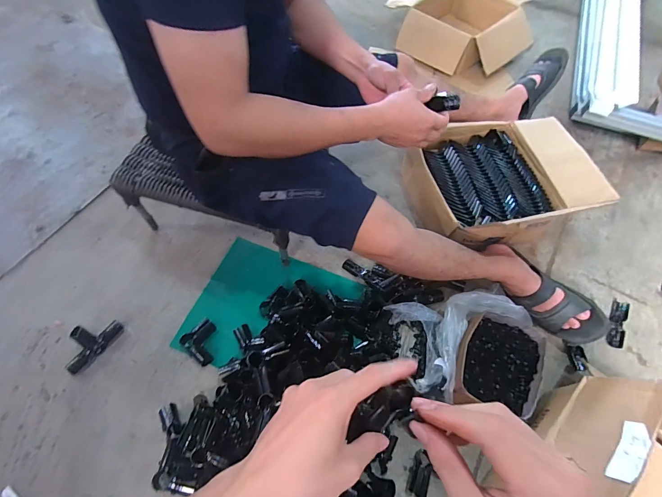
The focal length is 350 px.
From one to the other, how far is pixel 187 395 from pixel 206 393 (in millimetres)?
43

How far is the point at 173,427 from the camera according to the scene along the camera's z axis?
0.641 metres

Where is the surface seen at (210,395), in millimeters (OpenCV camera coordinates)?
(-256, 312, 710)

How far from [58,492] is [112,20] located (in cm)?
80.7

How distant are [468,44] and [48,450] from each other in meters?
1.601

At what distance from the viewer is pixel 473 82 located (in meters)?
1.310

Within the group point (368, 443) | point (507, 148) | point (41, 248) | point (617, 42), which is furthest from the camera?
point (617, 42)

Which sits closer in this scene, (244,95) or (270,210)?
(244,95)

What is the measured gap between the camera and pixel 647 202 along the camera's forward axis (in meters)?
1.056

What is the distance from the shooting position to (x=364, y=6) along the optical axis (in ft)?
5.279

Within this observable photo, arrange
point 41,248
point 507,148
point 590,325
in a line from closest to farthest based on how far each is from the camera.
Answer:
point 590,325 < point 41,248 < point 507,148

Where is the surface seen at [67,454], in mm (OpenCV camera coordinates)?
(-505, 394, 628)

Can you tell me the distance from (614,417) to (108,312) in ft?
3.237

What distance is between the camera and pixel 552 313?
2.597 ft

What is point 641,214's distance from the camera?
1.024 meters

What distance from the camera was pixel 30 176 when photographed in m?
0.968

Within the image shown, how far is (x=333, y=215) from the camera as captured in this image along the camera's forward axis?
0.584 m

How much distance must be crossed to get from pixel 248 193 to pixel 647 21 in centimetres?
218.5

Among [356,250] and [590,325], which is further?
[590,325]

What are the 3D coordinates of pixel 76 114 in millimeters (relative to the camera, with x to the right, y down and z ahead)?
(-823, -431, 1090)

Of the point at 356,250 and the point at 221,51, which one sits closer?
the point at 221,51

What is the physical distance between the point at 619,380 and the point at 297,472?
0.609 m

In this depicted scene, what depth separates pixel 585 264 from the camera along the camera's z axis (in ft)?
3.077
